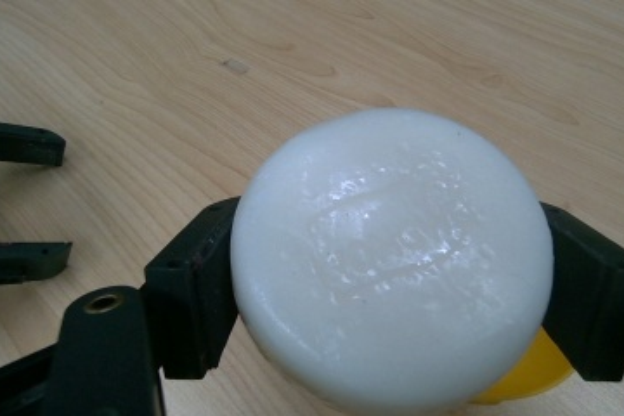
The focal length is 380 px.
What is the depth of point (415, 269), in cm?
6.8
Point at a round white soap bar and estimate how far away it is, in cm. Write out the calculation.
Pixel: (392, 247)
Opposite edges: (231, 261), (552, 261)
Apparent size = 552 - 231 = 321 px
True size ≈ 6.3 cm
Depth = focal length · true size / apparent size = 380 · 6.3 / 321 = 7.5 cm
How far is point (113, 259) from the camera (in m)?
0.20
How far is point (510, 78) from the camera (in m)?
0.25
